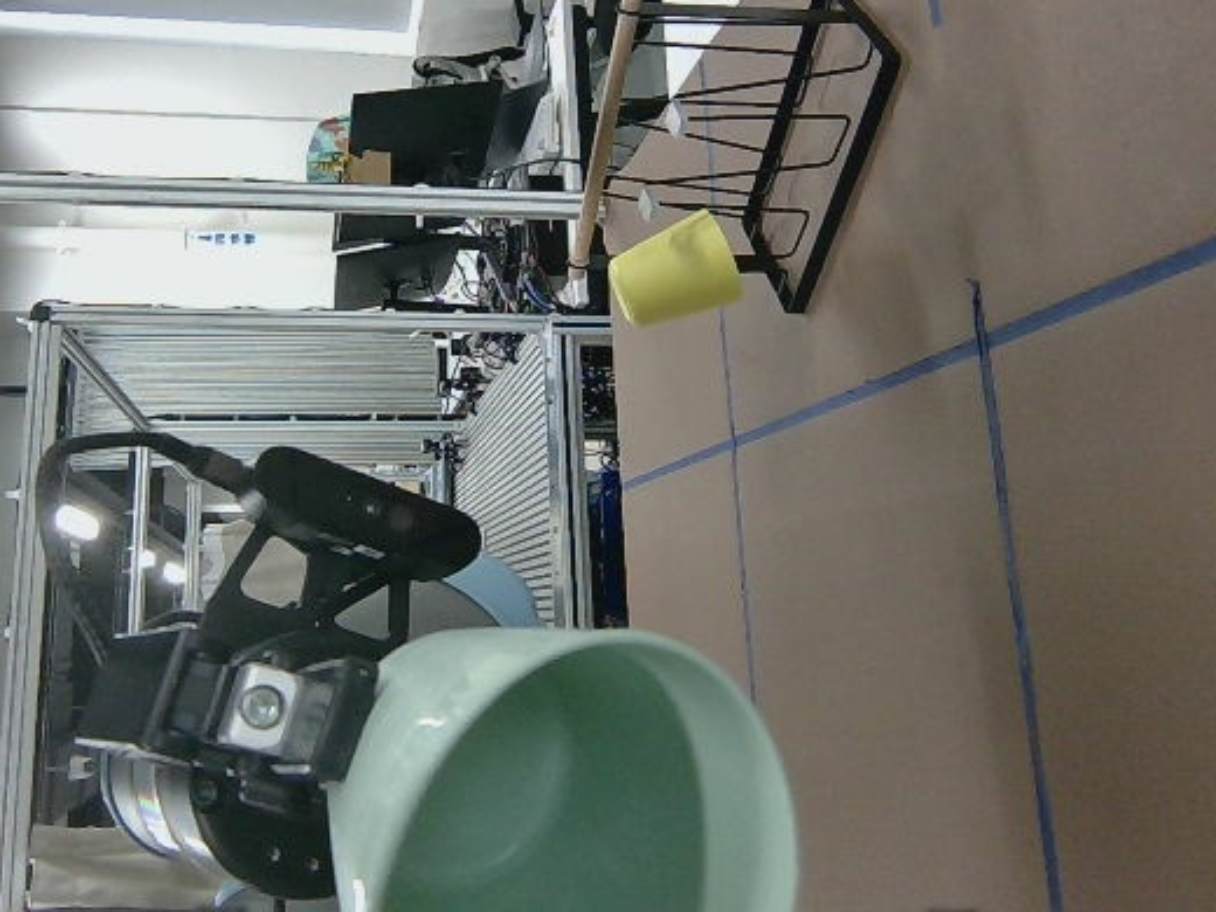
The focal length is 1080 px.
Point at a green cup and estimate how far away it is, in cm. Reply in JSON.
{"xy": [539, 770], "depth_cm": 27.4}
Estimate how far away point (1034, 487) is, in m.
0.589
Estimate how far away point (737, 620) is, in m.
1.010
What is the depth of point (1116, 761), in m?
0.525
